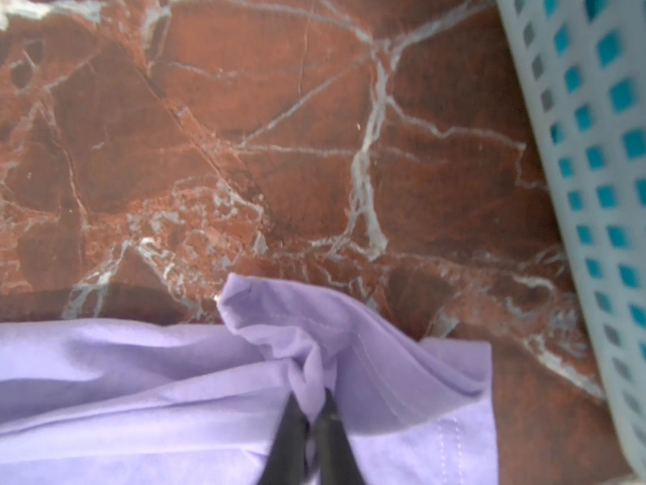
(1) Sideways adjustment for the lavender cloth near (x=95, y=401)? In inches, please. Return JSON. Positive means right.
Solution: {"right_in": -3.5}
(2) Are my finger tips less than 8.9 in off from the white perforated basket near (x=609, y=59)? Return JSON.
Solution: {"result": true}
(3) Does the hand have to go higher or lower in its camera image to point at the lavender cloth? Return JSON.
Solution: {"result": "down"}
